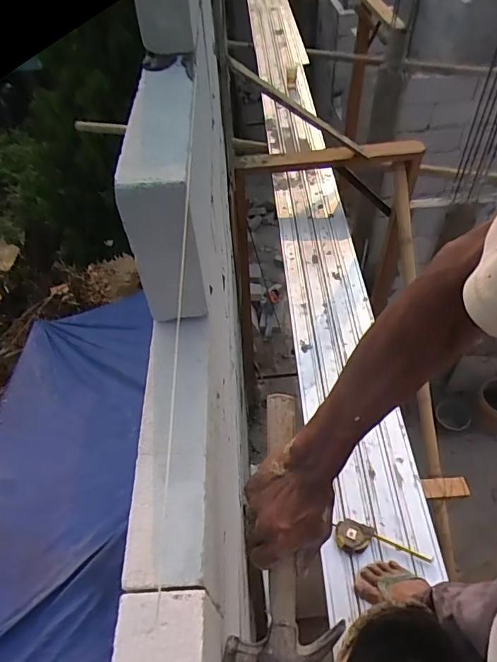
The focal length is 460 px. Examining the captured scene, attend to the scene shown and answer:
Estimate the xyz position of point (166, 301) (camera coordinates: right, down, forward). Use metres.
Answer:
(-0.107, -0.039, 0.594)

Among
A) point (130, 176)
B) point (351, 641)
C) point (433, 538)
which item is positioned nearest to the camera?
point (130, 176)

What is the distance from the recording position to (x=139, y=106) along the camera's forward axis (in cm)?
57.0

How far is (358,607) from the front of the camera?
45.43 inches

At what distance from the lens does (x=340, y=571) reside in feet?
3.914

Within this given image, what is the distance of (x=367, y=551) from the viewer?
1216mm

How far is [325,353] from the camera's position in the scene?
1692 millimetres

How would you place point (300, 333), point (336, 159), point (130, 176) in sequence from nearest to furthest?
1. point (130, 176)
2. point (300, 333)
3. point (336, 159)

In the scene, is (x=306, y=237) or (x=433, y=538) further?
(x=306, y=237)

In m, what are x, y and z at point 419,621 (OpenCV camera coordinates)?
(0.361, 0.613, 0.966)

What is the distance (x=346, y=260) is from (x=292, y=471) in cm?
178.1

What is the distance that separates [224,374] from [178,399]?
56.8 centimetres

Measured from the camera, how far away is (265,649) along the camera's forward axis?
486 mm

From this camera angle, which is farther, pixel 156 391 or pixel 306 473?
pixel 156 391

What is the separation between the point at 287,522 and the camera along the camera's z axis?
0.476m

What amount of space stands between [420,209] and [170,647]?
8.367 feet

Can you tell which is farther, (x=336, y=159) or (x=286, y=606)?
(x=336, y=159)

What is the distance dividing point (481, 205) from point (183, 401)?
7.793 feet

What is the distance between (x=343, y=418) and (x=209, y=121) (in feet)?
2.771

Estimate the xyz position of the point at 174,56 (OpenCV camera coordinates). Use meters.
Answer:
(-0.115, -0.428, 0.714)

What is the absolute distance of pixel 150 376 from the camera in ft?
1.826

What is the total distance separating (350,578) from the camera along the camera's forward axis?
1.191 meters

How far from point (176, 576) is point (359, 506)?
1.002 m
